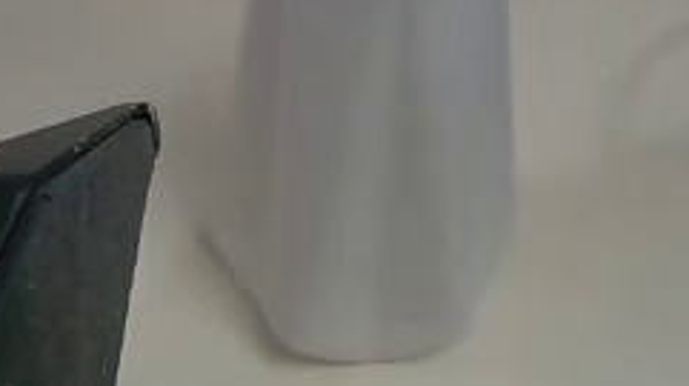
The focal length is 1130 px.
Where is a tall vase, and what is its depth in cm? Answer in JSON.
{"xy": [375, 52], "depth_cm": 21.8}
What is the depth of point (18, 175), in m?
0.079
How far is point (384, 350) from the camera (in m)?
0.279
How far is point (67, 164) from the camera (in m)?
0.083
